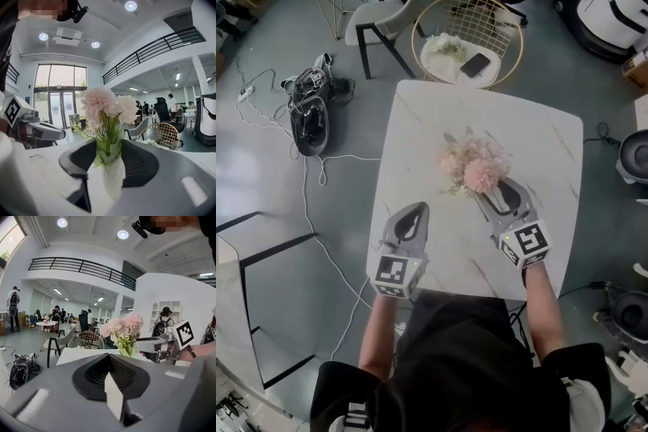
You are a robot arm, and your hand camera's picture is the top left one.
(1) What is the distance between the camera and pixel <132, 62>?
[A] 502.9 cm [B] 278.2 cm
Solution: B
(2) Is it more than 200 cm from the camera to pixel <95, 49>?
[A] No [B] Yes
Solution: B
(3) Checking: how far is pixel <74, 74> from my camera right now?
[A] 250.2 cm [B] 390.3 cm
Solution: B
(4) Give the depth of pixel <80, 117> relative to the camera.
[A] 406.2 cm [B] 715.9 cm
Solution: A
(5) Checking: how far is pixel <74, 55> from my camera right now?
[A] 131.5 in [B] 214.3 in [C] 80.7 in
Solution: A
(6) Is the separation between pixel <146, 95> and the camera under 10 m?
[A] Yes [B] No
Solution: A
